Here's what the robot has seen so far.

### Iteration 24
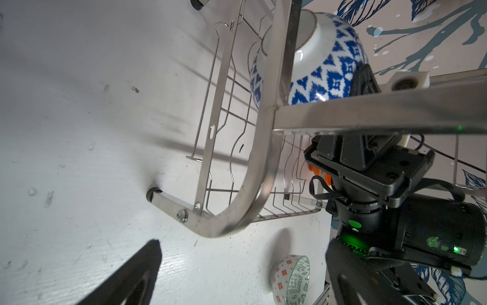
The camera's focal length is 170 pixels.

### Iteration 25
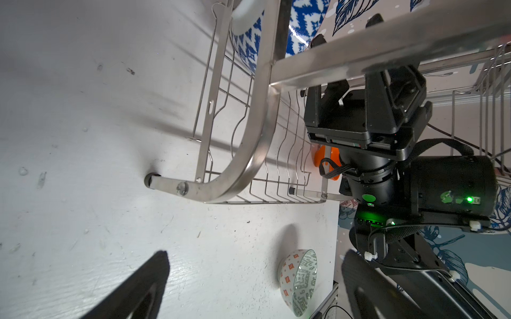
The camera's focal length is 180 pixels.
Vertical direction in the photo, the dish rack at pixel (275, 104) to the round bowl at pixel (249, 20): up.
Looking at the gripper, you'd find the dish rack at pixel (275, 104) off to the right in this shot.
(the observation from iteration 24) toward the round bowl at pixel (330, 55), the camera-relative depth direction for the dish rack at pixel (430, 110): farther
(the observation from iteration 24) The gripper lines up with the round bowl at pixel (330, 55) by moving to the right.
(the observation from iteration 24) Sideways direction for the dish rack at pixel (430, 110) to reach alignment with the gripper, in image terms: left.
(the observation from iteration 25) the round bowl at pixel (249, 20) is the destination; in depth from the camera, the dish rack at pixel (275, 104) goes farther
